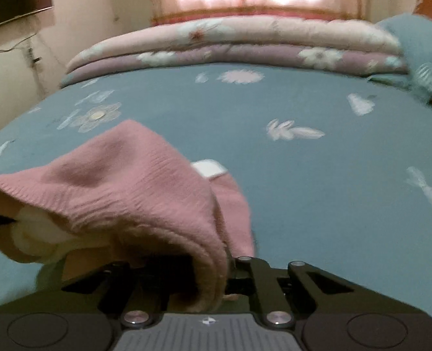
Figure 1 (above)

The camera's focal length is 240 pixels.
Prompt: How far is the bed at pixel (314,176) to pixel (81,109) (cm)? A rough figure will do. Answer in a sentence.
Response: As the crow flies, the bed at pixel (314,176) to pixel (81,109) is 76 centimetres.

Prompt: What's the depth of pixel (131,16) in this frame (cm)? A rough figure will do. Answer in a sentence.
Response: The depth of pixel (131,16) is 221 centimetres.

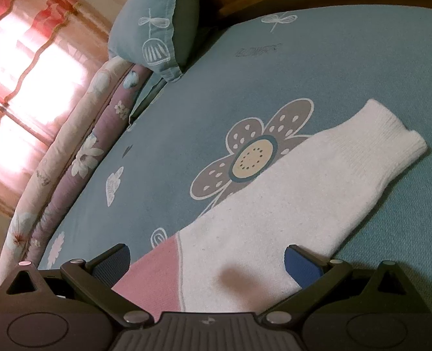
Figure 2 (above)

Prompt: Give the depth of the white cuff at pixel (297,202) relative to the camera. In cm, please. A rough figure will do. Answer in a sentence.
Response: The white cuff at pixel (297,202) sits 15 centimetres from the camera.

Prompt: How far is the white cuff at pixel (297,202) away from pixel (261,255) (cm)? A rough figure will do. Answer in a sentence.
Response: Going straight from the white cuff at pixel (297,202) to pixel (261,255) covers 4 centimetres.

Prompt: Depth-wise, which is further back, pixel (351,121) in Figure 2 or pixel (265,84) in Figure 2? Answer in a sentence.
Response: For pixel (351,121) in Figure 2 versus pixel (265,84) in Figure 2, the deeper object is pixel (265,84) in Figure 2.

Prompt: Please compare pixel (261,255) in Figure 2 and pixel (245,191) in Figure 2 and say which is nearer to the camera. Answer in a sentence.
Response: Weighing pixel (261,255) in Figure 2 against pixel (245,191) in Figure 2 for camera distance, the nearer is pixel (261,255) in Figure 2.

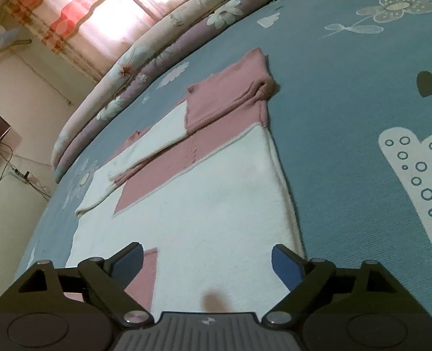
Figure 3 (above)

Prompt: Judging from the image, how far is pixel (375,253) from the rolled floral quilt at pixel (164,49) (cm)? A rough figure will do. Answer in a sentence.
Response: The vector from pixel (375,253) to the rolled floral quilt at pixel (164,49) has a length of 104 centimetres.

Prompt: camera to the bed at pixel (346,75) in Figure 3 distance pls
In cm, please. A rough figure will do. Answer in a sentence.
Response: Looking through the camera, the bed at pixel (346,75) in Figure 3 is about 22 centimetres away.

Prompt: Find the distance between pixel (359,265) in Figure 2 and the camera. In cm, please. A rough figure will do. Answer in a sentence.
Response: Relative to the camera, pixel (359,265) in Figure 2 sits at a depth of 11 centimetres.

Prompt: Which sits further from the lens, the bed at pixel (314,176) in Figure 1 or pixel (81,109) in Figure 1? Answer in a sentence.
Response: Checking pixel (81,109) in Figure 1 against the bed at pixel (314,176) in Figure 1, the farther from the camera turns out to be pixel (81,109) in Figure 1.

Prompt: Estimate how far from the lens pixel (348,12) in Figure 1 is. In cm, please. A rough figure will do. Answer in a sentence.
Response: The distance from the camera to pixel (348,12) in Figure 1 is 158 centimetres.

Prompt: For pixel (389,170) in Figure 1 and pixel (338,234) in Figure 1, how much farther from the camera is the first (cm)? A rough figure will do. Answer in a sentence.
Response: Pixel (389,170) in Figure 1 is farther from the camera than pixel (338,234) in Figure 1 by 8 centimetres.

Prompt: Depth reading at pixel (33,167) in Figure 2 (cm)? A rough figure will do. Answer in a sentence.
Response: The distance between the camera and pixel (33,167) in Figure 2 comes out to 189 centimetres.

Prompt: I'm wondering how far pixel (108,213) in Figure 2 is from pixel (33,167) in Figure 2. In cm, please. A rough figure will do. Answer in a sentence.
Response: From pixel (33,167) in Figure 2 to pixel (108,213) in Figure 2 it is 218 centimetres.

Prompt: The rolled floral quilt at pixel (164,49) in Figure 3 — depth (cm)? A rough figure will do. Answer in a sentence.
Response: Measured from the camera, the rolled floral quilt at pixel (164,49) in Figure 3 is 92 centimetres away.

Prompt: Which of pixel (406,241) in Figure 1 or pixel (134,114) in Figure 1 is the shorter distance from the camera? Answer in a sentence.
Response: Of the two, pixel (406,241) in Figure 1 and pixel (134,114) in Figure 1, the one nearest the camera is pixel (406,241) in Figure 1.

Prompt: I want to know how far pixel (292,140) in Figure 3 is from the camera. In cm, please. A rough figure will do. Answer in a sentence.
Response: The estimated depth of pixel (292,140) in Figure 3 from the camera is 22 centimetres.

